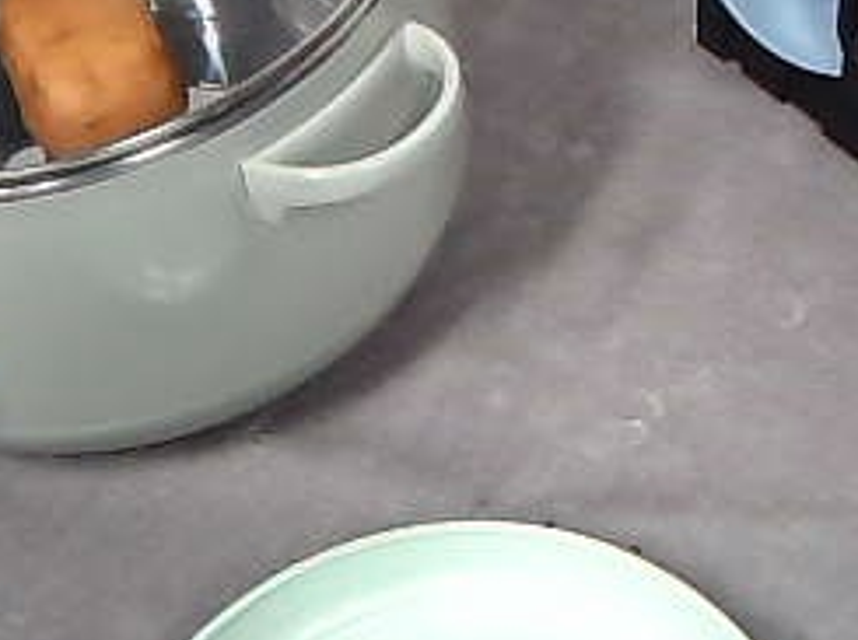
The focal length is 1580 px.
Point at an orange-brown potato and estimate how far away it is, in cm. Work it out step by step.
Pixel: (89, 61)
Edge pixels: (11, 79), (151, 23)
Span in the image = sqrt((151 - 11)^2 + (79 - 23)^2) = 151 px
Real span: about 4.8 cm
Depth = focal length * real span / span in the image = 1580 * 4.8 / 151 = 50.2 cm
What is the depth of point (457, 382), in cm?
53.6
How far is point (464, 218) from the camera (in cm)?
58.2
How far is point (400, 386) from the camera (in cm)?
53.7
